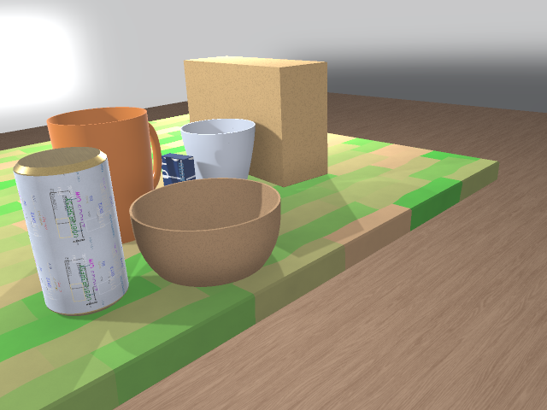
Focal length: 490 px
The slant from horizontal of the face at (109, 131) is 90°.
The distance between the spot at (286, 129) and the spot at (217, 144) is 93 mm.
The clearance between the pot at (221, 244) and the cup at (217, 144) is 101 mm.
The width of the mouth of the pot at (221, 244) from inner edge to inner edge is 132 mm.
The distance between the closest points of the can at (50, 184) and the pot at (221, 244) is 13 mm.
